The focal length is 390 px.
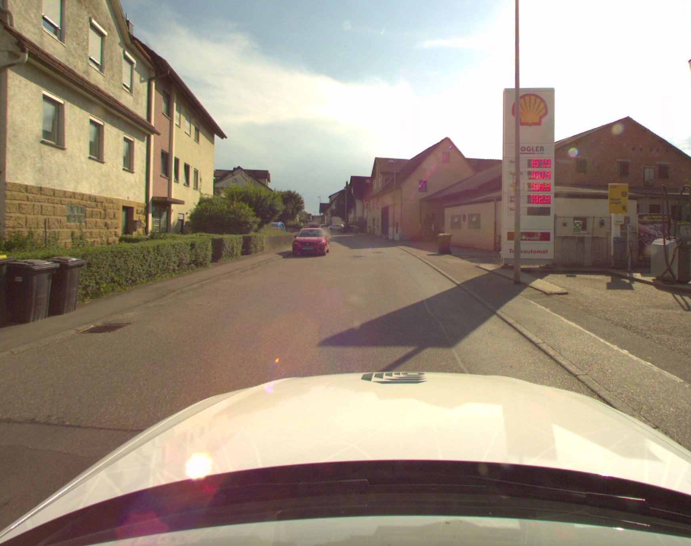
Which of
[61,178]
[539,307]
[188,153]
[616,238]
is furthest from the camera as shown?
[188,153]

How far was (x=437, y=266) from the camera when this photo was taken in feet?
46.0

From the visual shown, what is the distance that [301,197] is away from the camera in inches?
2130

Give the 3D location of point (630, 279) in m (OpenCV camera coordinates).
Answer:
(8.05, 0.21, 10.17)

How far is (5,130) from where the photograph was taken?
8524 mm

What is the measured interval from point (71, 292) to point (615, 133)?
114 ft

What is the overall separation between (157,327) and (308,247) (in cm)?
1382

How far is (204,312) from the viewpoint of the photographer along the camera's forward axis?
296 inches

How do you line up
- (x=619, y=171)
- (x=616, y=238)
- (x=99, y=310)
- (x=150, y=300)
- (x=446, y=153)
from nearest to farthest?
(x=99, y=310) → (x=150, y=300) → (x=616, y=238) → (x=619, y=171) → (x=446, y=153)

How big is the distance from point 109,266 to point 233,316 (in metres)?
3.65

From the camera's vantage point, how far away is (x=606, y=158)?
2762 cm

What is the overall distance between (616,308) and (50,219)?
12.5 meters

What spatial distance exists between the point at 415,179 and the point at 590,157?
54.8 feet

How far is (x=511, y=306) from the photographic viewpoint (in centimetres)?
670

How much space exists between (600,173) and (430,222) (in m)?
16.0

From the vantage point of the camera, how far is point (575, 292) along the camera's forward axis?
8.04 meters

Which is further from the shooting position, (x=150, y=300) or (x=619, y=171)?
(x=619, y=171)

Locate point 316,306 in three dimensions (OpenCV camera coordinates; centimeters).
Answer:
(-51, 61, 761)

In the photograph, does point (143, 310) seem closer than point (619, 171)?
Yes

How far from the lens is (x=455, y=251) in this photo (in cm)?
2221

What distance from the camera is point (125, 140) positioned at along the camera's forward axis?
1415cm

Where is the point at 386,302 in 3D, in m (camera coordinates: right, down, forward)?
(0.86, 0.56, 7.81)

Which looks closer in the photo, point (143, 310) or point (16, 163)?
point (143, 310)
